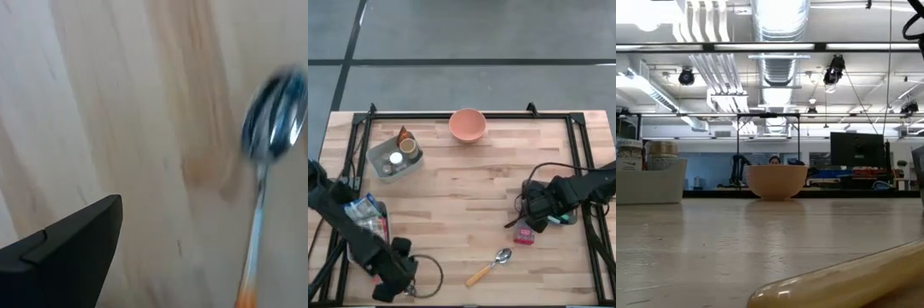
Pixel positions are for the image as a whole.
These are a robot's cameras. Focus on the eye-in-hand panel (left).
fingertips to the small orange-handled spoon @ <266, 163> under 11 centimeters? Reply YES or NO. YES
